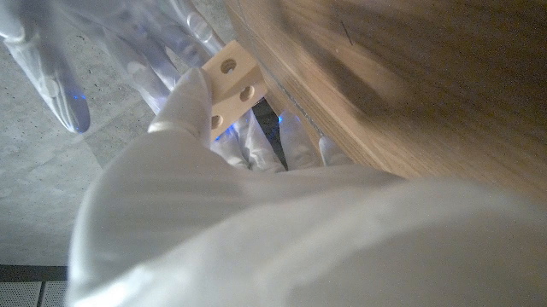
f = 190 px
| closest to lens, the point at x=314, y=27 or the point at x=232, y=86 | The point at x=232, y=86. |
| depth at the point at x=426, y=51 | 11.0 centimeters. |
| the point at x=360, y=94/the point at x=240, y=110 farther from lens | The point at x=360, y=94. |
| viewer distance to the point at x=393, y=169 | 20.0 centimeters. |
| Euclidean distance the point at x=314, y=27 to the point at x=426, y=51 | 12.5 centimeters. |
